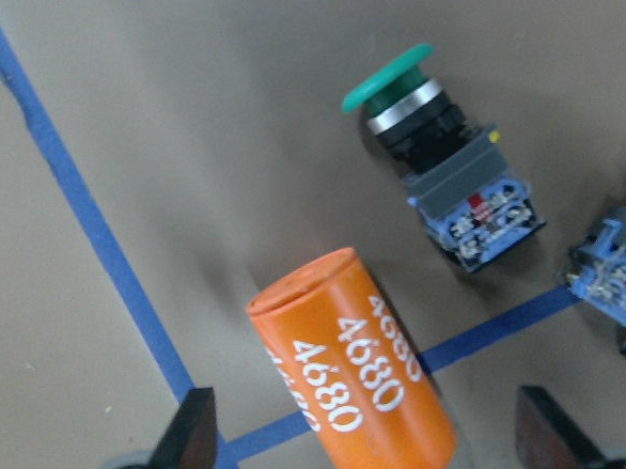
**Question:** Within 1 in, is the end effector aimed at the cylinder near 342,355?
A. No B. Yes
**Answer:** B.

